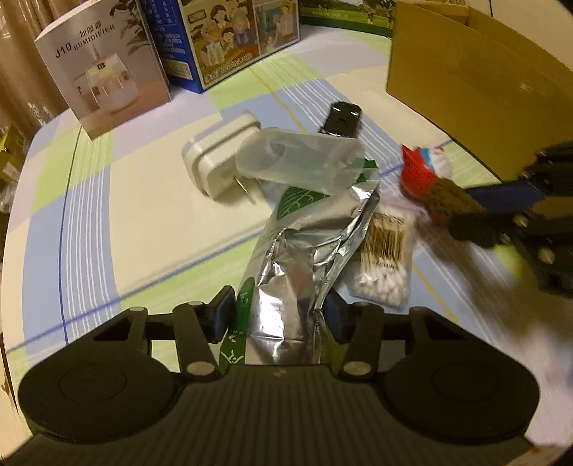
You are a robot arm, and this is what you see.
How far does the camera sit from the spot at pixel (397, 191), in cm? 21.2 cm
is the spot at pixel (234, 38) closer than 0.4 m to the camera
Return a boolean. true
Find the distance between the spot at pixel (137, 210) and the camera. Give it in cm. 22.5 cm
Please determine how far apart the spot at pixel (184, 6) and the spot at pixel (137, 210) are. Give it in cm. 23.4 cm
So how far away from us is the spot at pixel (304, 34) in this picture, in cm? 40.6 cm
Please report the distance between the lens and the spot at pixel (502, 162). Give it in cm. 19.4 cm
